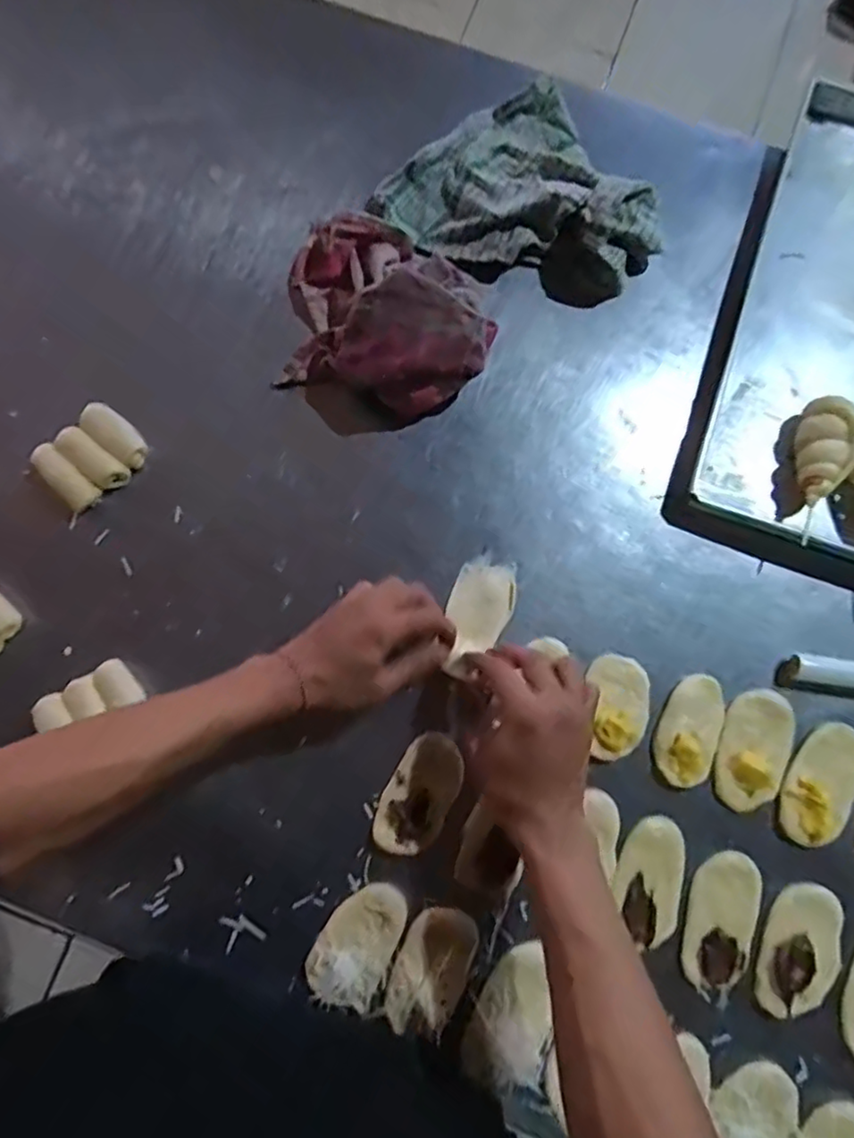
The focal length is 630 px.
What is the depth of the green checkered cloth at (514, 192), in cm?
57.9
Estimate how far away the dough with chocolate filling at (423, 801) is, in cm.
50.5
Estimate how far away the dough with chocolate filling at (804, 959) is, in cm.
48.4
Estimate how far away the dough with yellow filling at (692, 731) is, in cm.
51.6
